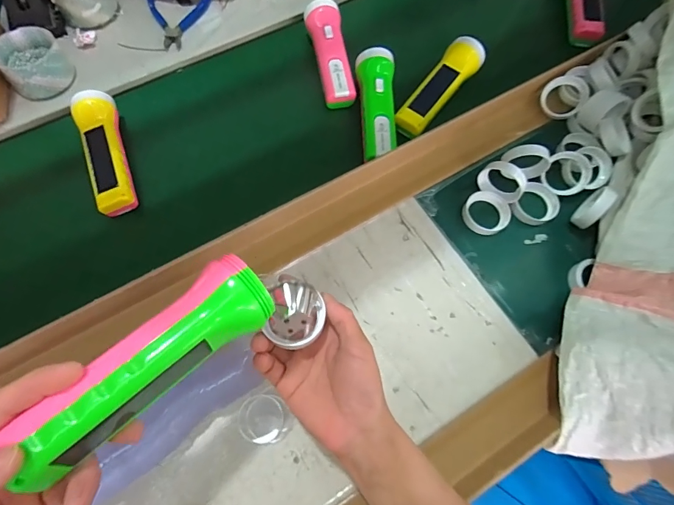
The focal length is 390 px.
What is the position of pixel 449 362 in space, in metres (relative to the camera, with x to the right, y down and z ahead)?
(0.121, 0.121, 0.431)

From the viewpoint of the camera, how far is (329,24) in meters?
0.570

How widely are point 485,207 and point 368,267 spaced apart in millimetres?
177

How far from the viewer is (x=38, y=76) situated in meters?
0.489

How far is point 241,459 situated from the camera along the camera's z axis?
37.6 cm

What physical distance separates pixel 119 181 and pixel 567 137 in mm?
582

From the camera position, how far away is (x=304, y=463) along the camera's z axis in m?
0.381

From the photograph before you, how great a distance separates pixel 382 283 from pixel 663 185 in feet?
1.068

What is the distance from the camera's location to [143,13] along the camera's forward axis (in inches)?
23.39

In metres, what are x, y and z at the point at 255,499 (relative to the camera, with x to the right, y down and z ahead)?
(-0.079, 0.238, 0.367)

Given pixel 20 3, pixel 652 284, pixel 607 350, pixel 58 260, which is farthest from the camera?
pixel 20 3

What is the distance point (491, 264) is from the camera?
481 millimetres

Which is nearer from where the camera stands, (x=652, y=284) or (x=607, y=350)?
(x=607, y=350)

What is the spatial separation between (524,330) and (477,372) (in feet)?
0.263

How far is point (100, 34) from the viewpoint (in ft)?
1.888

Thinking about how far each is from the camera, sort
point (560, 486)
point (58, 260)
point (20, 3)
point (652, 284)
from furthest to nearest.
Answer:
1. point (560, 486)
2. point (20, 3)
3. point (58, 260)
4. point (652, 284)

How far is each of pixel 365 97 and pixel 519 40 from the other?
0.377m

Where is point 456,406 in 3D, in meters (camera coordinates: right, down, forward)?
(0.124, 0.161, 0.414)

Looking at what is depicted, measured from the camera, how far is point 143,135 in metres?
0.513

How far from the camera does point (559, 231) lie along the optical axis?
0.507 meters

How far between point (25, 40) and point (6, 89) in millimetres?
73

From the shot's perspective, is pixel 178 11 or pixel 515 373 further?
pixel 178 11

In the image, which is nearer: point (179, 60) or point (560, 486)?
point (179, 60)
